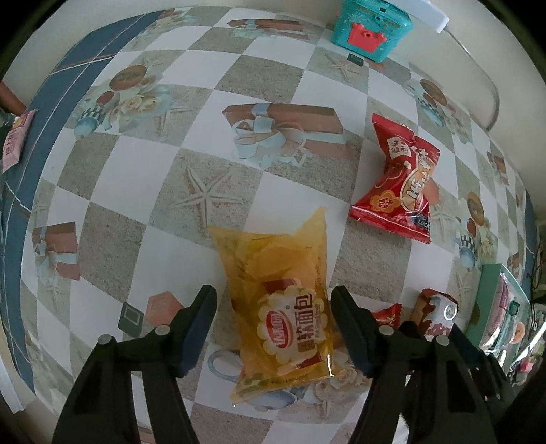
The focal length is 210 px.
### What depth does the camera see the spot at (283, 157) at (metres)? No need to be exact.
0.14 metres

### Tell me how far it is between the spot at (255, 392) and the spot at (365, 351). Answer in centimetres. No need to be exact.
7 centimetres

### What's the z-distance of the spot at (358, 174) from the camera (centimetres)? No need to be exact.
15 centimetres

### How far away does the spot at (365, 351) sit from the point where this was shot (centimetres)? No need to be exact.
6 centimetres

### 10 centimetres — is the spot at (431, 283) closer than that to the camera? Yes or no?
no

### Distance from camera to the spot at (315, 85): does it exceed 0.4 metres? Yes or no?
no

